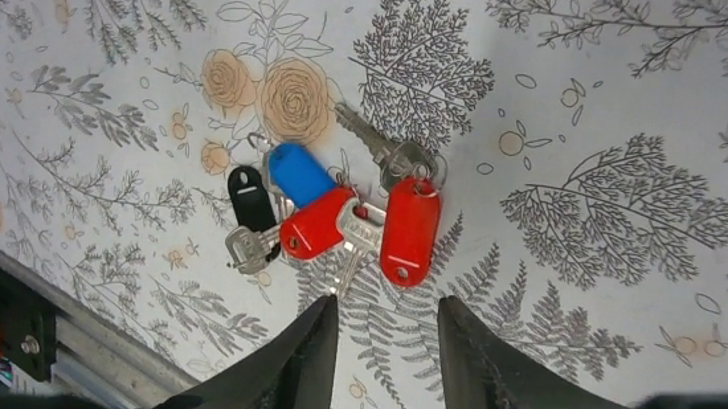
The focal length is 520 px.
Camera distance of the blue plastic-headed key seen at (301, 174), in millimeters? about 232 mm
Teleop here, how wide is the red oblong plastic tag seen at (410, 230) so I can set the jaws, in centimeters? about 2.2 cm
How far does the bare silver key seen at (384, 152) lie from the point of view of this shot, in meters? about 0.215 m
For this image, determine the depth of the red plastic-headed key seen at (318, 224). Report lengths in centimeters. about 23.2 cm
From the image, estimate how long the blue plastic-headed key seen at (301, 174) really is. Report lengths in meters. about 0.032 m
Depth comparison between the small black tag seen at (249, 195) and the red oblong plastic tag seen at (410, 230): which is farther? the small black tag
